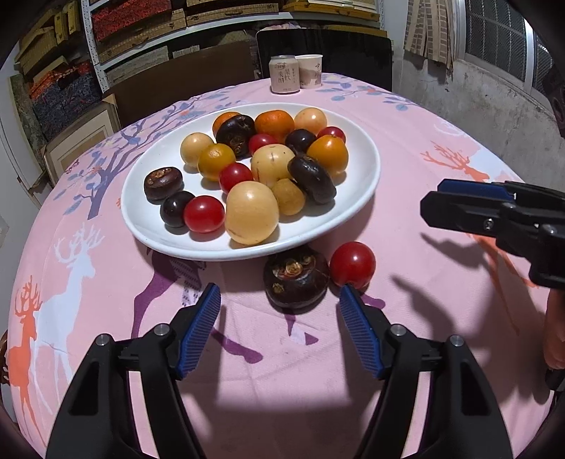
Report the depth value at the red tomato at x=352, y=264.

4.7 in

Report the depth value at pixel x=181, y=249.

4.7 in

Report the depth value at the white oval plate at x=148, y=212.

6.9 in

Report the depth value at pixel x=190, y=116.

14.8 in

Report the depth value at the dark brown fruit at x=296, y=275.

4.8 in

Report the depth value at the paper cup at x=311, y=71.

15.4 in

